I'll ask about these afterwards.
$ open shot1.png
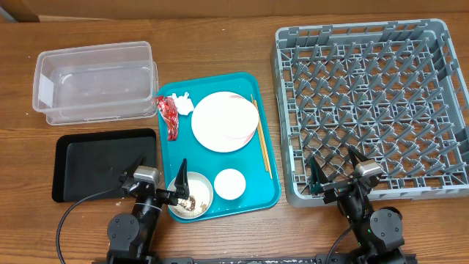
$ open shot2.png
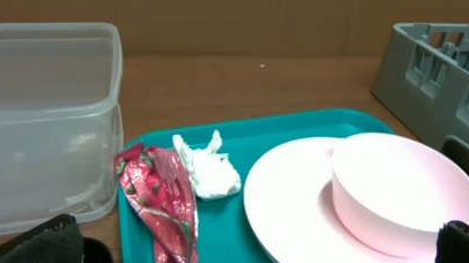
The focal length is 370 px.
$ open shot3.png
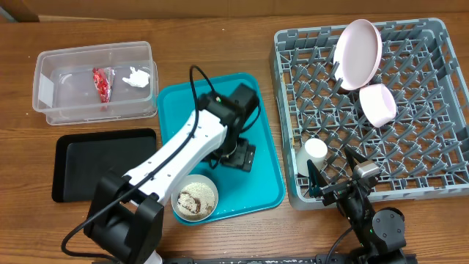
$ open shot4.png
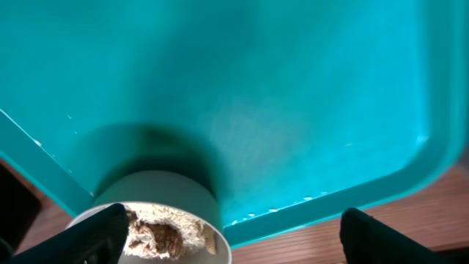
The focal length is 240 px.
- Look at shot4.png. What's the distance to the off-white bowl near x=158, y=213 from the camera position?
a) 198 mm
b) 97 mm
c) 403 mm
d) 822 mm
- a)
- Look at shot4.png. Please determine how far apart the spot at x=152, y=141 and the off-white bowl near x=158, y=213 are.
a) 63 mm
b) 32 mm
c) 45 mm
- a)
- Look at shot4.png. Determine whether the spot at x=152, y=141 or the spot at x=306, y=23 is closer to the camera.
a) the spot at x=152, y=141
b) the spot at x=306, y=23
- b)
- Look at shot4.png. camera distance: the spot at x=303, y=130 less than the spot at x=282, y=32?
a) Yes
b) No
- b)
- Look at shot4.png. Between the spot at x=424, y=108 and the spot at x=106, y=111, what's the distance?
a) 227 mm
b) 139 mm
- a)
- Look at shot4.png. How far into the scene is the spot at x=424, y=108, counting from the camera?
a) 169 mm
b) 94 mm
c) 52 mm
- a)
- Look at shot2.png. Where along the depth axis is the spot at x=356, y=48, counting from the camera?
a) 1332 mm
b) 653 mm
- b)
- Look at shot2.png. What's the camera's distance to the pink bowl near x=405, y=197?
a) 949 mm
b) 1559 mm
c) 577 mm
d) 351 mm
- d)
